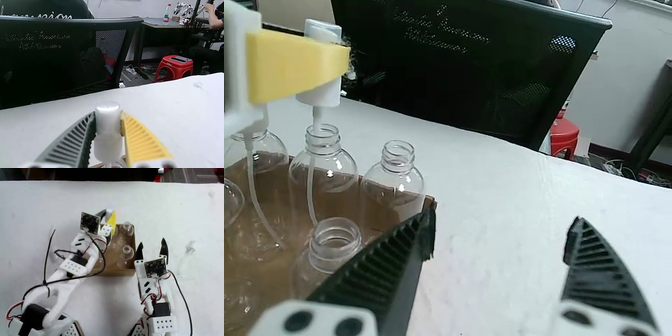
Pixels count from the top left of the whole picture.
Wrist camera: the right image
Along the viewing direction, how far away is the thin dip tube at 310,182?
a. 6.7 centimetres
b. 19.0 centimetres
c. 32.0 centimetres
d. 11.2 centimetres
b. 19.0 centimetres

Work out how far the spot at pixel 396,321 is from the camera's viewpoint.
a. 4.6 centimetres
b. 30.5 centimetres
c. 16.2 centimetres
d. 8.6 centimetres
d. 8.6 centimetres

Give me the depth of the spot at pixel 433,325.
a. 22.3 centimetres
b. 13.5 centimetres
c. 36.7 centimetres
a. 22.3 centimetres

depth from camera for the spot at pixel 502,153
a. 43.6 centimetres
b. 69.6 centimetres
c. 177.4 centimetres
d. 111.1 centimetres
a. 43.6 centimetres

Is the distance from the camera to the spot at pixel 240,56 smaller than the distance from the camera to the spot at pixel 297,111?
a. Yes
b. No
a. Yes

